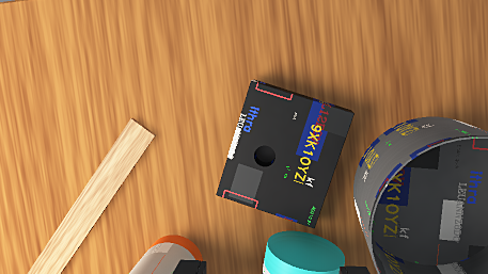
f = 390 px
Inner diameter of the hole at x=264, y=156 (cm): 1.7 centimetres
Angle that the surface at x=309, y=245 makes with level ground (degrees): 90 degrees
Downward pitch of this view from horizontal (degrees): 76 degrees
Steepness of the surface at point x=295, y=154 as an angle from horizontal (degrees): 0 degrees
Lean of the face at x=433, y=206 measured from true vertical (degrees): 90 degrees
